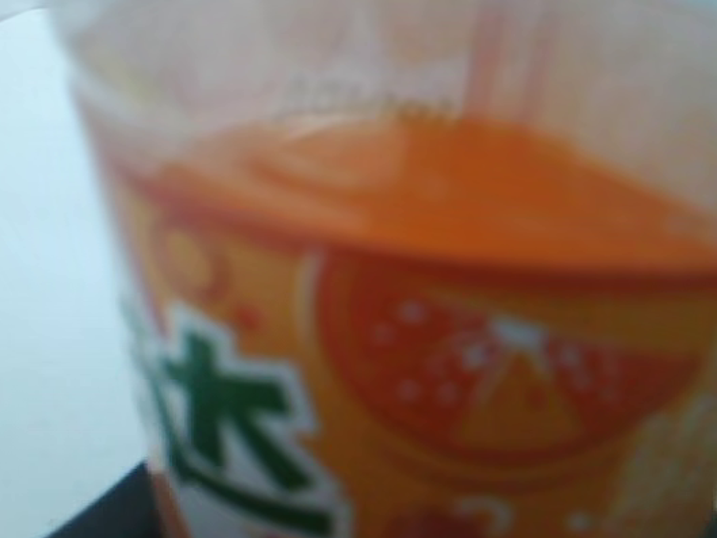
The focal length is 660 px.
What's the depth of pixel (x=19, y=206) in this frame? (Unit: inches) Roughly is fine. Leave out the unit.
14

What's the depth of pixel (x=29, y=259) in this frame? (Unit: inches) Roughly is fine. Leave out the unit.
12

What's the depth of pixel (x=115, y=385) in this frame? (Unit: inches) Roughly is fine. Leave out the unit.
10

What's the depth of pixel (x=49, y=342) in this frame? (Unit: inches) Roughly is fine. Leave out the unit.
10

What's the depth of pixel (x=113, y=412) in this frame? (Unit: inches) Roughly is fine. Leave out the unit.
9

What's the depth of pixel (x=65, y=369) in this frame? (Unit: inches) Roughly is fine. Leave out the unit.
10

